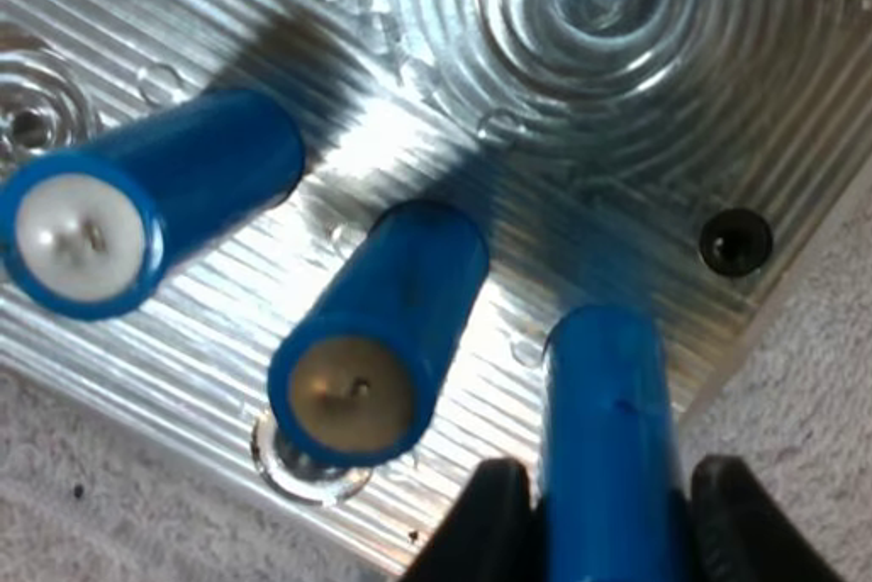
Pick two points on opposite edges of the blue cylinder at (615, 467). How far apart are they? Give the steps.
Physical size ≈ 1.4 cm
Opposite edges: (543, 467), (672, 467)
Size in pixels = 672 − 543 = 129 px
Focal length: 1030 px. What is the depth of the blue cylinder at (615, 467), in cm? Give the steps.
Distance from the camera = focal length × physical size / size in pixels = 1030 × 1.4 / 129 = 11.2 cm
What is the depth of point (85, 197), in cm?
10.4
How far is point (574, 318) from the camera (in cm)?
15.1
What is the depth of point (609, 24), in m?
0.142
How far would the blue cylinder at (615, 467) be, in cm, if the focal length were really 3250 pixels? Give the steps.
Distance from the camera = focal length × physical size / size in pixels = 3250 × 1.4 / 129 = 35.3 cm
